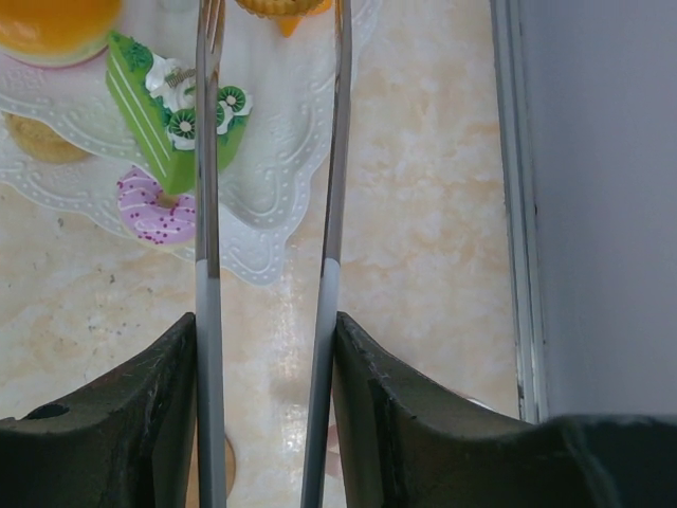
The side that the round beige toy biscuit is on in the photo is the left.
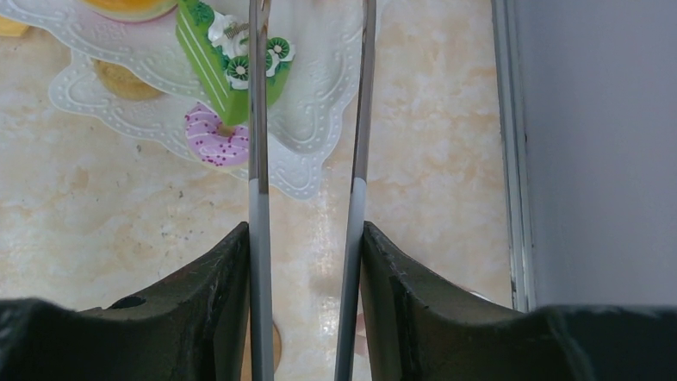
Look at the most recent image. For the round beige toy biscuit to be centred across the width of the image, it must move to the right.
